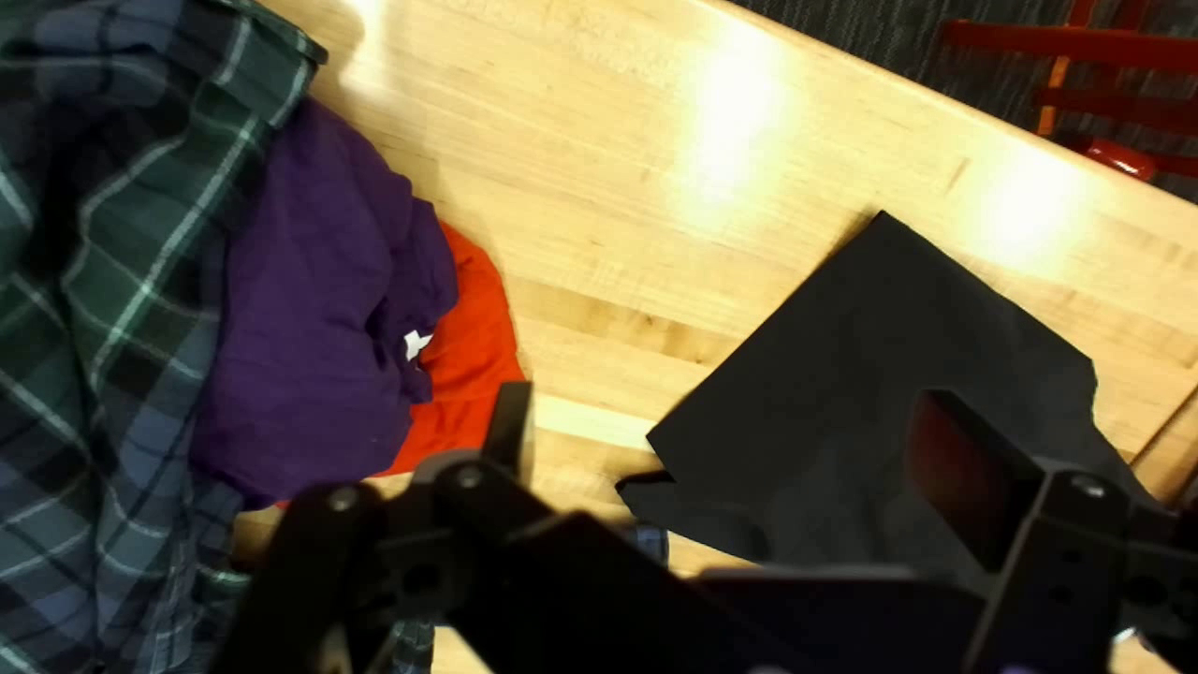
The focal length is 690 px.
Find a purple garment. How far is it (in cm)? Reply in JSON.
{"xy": [339, 265], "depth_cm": 31.0}
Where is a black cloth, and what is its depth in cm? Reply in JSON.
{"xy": [783, 488], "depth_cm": 49.2}
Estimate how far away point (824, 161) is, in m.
0.410
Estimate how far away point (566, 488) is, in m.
0.508
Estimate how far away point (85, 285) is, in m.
0.290
